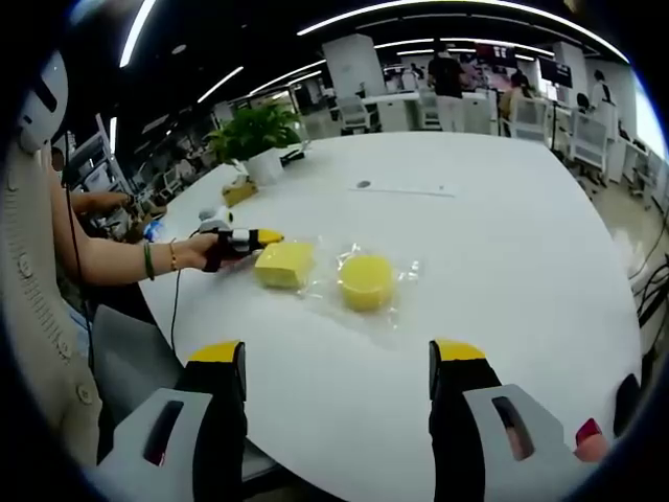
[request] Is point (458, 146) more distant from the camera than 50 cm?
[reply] Yes.
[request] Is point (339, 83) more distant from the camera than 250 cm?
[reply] Yes.
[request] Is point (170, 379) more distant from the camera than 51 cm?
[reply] No.
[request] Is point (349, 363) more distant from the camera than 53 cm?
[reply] No.
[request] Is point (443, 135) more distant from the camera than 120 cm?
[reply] No.
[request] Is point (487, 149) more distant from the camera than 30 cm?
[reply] Yes.
